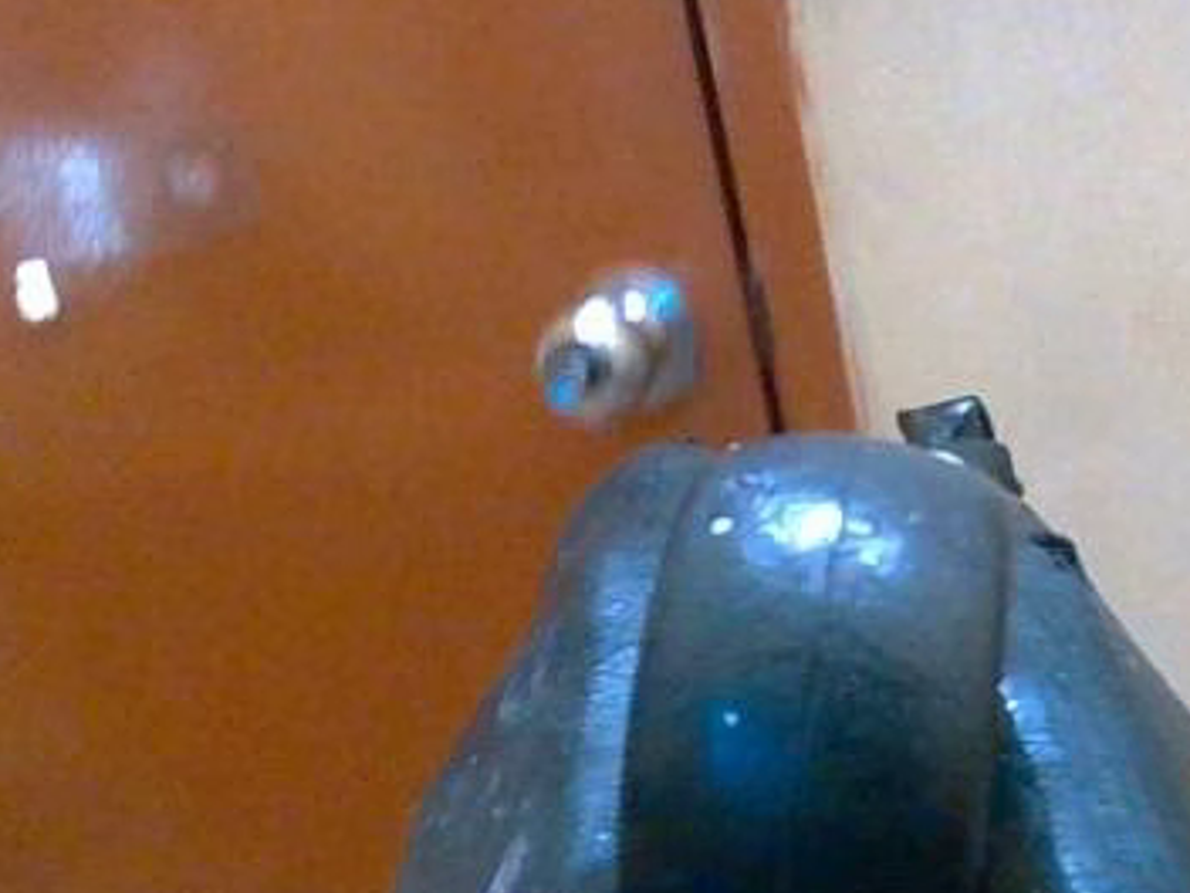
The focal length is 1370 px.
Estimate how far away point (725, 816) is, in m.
0.056
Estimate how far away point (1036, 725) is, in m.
0.062
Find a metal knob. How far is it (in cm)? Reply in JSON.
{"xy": [620, 350], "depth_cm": 53.8}
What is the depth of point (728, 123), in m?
0.528
